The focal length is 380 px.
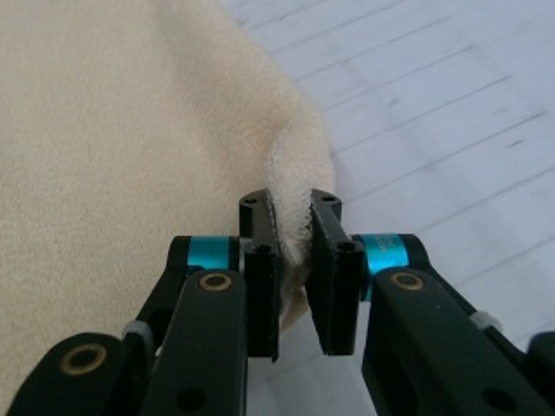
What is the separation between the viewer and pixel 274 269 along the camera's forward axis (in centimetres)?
7.7

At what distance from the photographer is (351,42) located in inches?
6.52

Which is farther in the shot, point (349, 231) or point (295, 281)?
point (349, 231)

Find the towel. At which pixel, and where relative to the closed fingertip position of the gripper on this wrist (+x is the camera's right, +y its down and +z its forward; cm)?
[52, 174], offset (-8.0, -1.9, 1.6)

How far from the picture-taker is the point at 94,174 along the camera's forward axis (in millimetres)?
128

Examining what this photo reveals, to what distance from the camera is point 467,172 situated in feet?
0.444

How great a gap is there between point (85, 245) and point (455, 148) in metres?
0.129

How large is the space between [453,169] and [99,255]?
12.0 centimetres

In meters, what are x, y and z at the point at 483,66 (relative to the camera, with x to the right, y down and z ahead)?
(0.081, -0.056, 0.156)

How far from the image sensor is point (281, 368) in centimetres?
10.9

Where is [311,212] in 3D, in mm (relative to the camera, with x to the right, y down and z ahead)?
(8, 1, 96)

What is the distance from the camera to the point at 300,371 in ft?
0.357

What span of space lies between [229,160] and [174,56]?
0.225 ft

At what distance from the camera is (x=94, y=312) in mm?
97

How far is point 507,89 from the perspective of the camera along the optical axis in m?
0.150

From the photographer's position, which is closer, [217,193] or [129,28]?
[217,193]

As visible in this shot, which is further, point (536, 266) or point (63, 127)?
point (63, 127)

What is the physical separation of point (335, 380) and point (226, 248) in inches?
2.15
